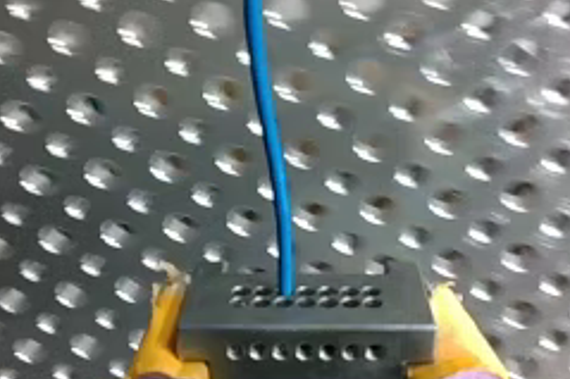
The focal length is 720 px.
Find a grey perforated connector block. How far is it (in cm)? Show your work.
Position in the image: (337, 334)
Edge pixels: (180, 324), (432, 324)
Apparent size = 432 - 180 = 252 px
Actual size ≈ 4.1 cm
Depth = focal length × actual size / apparent size = 720 × 4.1 / 252 = 11.7 cm
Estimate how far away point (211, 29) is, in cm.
19.3
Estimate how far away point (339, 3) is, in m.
0.187
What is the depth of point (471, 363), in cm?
11.3
